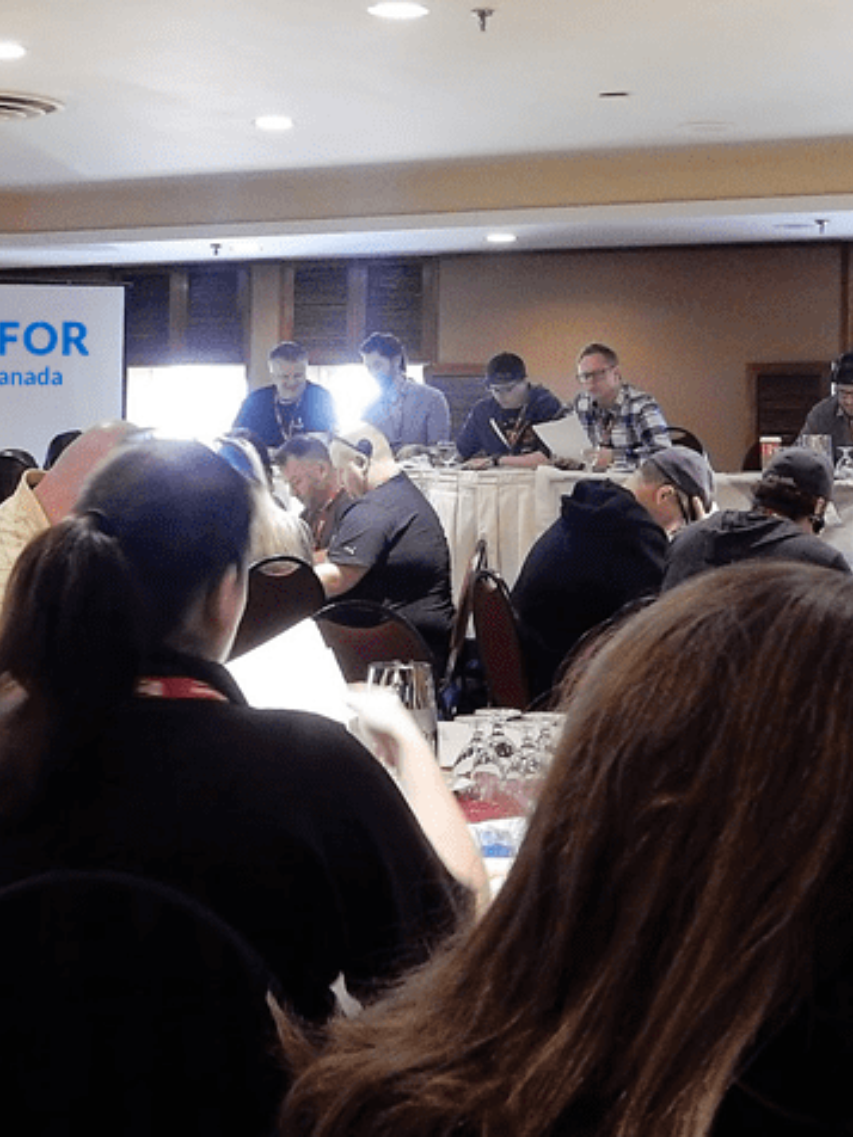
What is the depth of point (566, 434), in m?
8.734
